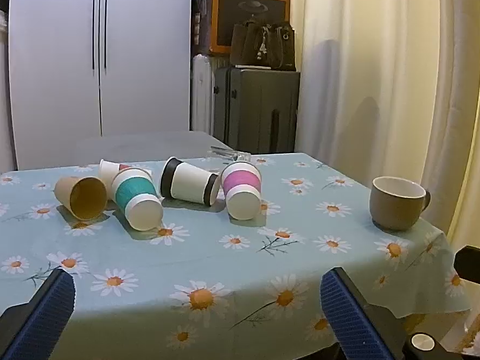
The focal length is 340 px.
Which would be the incorrect pick if the instruction was 'take the one on the right in this view', the brown cup at (82, 194) or the pink-sleeved cup at (241, 177)?
Answer: The brown cup
If the brown cup at (82, 194) is dragged toward the tan mug at (398, 202), which side of the brown cup at (82, 194) trails, right or left?
Answer: Left
If the two objects switched spots, which would shift left in the camera's view, the tan mug at (398, 202) or the pink-sleeved cup at (241, 177)?
Answer: The tan mug
